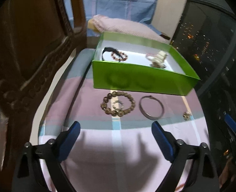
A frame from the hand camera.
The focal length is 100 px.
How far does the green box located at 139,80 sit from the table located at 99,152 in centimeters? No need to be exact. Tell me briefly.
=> My estimate is 15 cm.
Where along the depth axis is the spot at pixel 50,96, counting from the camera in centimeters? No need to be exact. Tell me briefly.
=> Somewhere near 15 cm.
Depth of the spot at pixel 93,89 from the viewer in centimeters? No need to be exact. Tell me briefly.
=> 21 cm, roughly.
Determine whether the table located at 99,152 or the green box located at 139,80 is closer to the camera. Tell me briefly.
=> That's the table.
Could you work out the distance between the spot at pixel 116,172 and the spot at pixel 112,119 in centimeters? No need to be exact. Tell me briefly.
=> It's about 9 cm.
